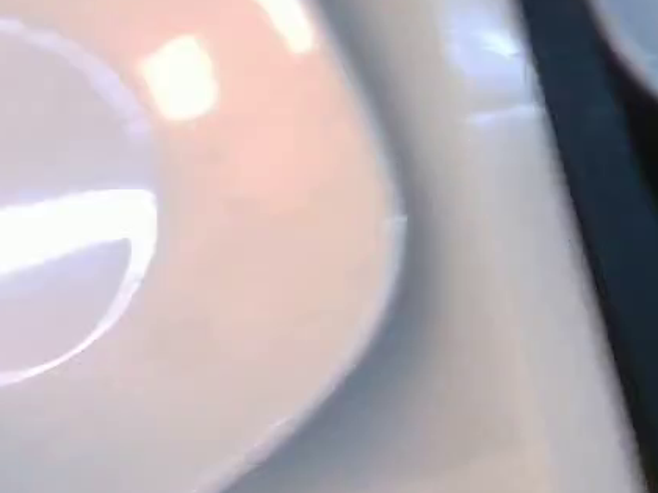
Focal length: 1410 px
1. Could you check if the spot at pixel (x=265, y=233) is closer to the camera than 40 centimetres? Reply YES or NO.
YES
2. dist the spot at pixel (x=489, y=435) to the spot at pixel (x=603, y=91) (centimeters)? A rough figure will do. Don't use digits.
Twenty centimetres
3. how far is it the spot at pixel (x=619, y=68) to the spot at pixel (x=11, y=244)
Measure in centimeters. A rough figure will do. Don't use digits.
Twenty-six centimetres
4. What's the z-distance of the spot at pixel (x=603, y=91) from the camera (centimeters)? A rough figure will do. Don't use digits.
Forty-three centimetres
